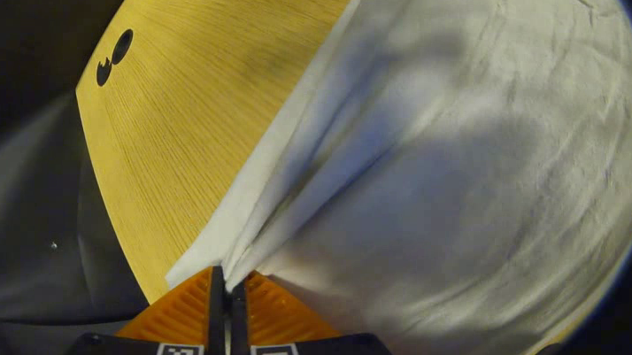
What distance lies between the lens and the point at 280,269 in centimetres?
14.0

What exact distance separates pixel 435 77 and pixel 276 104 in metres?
0.09

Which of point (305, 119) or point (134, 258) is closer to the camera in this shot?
point (305, 119)

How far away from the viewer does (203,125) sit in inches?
7.14

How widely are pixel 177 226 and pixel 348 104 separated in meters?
0.14

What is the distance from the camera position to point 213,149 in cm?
17.3

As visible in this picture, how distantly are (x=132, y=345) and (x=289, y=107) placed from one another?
0.14 metres

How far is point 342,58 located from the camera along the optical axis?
13.3 cm

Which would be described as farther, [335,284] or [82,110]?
[82,110]

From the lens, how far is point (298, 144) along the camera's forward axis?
137mm

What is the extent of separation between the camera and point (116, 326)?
0.37 metres

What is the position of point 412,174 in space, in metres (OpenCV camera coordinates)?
(0.044, 0.000, 0.122)

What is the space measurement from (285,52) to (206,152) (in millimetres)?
90

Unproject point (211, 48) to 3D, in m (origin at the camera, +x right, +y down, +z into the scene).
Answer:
(-0.077, -0.115, 0.188)

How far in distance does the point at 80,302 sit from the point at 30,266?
131mm

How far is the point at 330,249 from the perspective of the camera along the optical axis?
132 millimetres

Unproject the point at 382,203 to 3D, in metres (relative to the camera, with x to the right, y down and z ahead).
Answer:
(0.031, 0.013, 0.125)

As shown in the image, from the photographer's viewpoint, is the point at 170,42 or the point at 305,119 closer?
the point at 305,119

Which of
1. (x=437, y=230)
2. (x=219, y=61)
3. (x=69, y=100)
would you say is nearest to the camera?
(x=437, y=230)

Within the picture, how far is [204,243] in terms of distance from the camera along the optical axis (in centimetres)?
15.7

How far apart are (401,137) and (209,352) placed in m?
0.12

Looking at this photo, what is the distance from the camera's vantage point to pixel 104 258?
0.44m

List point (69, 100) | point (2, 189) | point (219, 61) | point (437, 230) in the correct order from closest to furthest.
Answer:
1. point (437, 230)
2. point (219, 61)
3. point (2, 189)
4. point (69, 100)
